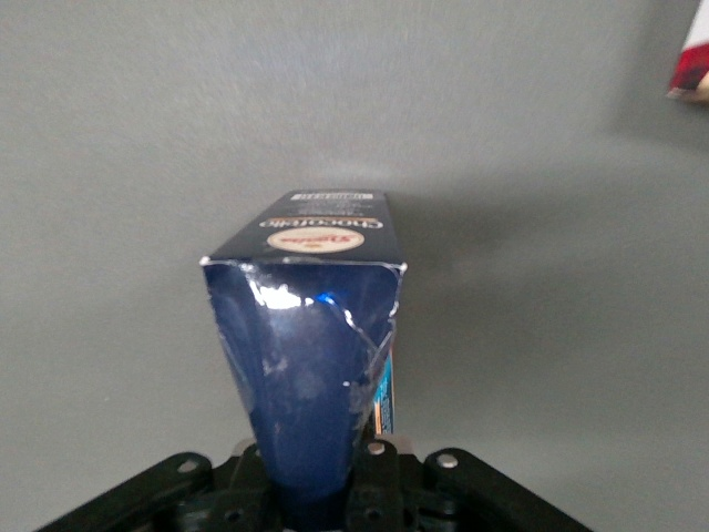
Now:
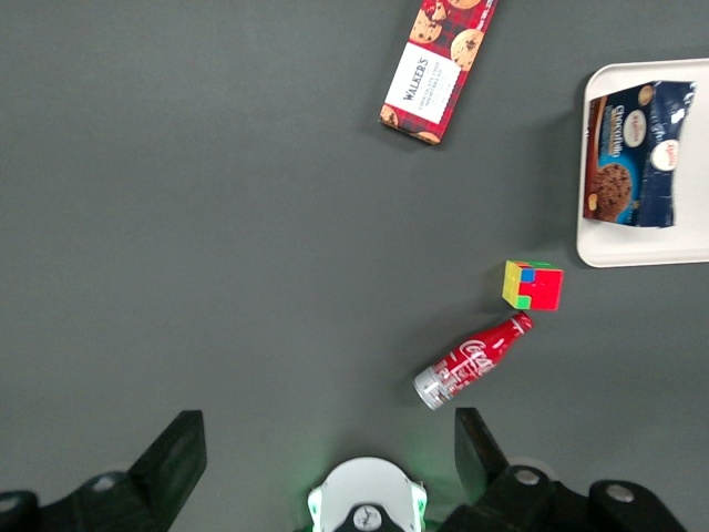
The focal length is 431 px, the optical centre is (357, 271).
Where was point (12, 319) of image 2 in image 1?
out of view
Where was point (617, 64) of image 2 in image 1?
out of view
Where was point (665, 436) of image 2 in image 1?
out of view
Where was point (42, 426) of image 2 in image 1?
out of view
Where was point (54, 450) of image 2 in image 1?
out of view
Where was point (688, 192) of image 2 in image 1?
out of view
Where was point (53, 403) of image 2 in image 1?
out of view
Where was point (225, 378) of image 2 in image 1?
out of view
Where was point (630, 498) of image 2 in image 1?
on the gripper
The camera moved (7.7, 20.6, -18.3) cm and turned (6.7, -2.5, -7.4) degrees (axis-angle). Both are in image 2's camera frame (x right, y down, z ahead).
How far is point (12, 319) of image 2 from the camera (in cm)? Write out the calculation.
In image 1: out of view, so can't triangulate
Depth ≈ 61.7 cm
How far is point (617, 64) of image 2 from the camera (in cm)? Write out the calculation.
In image 1: out of view, so can't triangulate
Depth ≈ 52.4 cm
